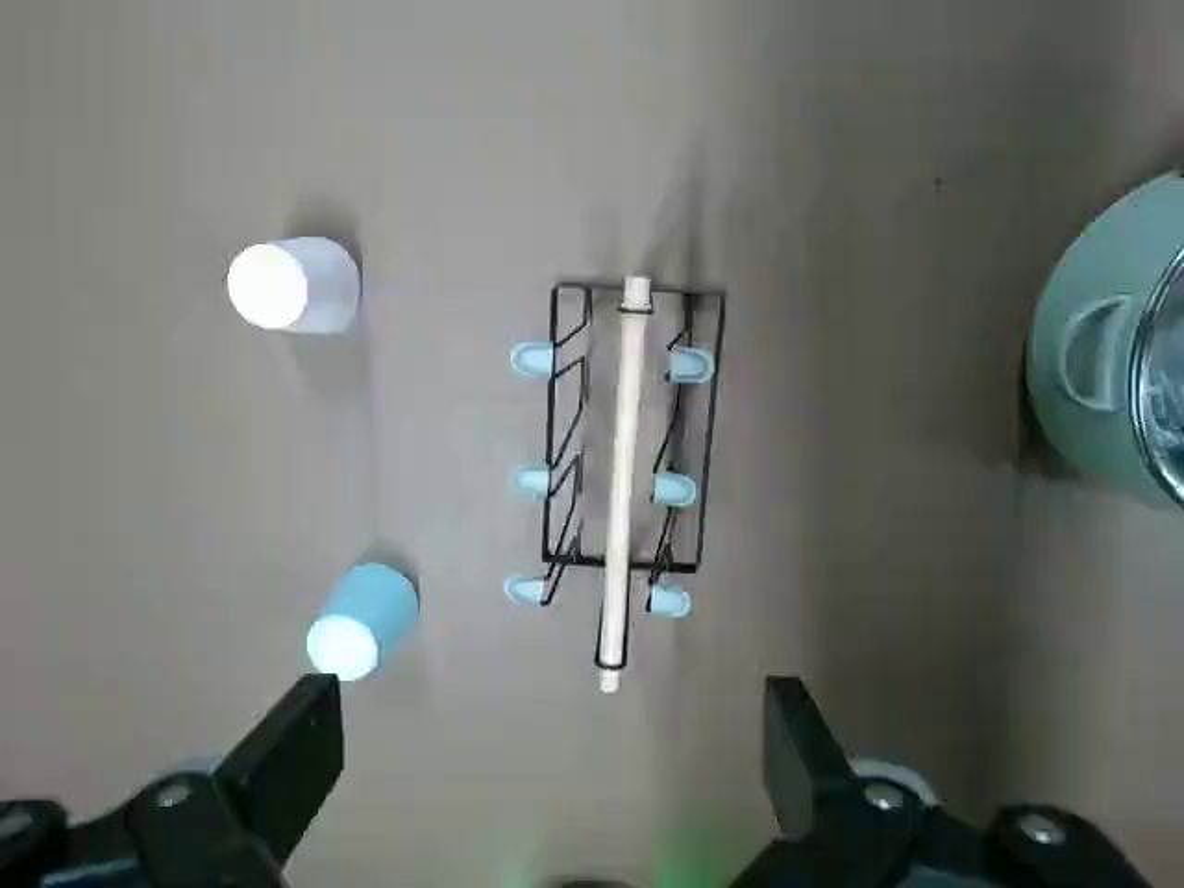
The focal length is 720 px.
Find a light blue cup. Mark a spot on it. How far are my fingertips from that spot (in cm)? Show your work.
Where the fingertips would meet: pixel (557, 687), depth ≈ 15.6 cm
Light blue cup: pixel (372, 611), depth ≈ 56.2 cm
Forward = object depth − fingertip depth = 56.2 − 15.6 = 40.6 cm
Right of the fingertips ≈ -16.6 cm
Down from the fingertips ≈ 7.3 cm
Distance = √(forward² + right² + down²) = √(40.6² + (-16.6)² + 7.3²) = 44.5 cm
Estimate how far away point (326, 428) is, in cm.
59.2
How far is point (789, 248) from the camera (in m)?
0.54
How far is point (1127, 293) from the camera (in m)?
0.43
